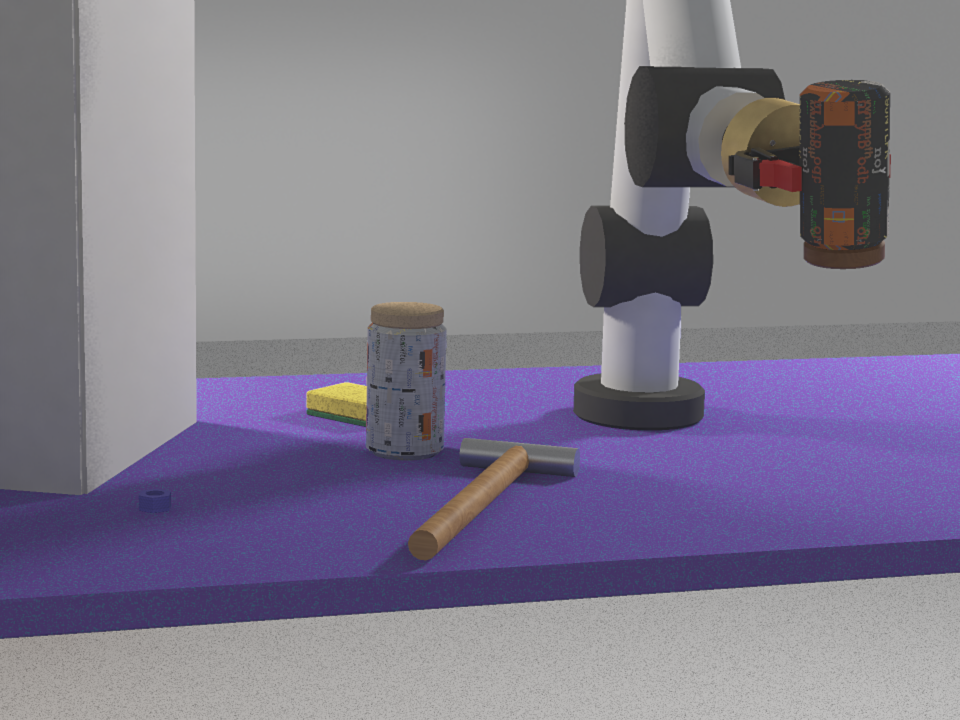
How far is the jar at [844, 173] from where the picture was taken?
4.5 feet
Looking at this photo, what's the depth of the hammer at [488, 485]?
5.2 feet
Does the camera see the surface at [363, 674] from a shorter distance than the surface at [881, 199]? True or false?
false
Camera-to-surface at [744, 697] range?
10.7 feet
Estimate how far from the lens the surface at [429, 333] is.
5.6 feet
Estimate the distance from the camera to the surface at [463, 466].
5.7 feet
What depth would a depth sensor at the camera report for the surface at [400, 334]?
5.6 feet
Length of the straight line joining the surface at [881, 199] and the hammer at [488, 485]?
1.4 feet
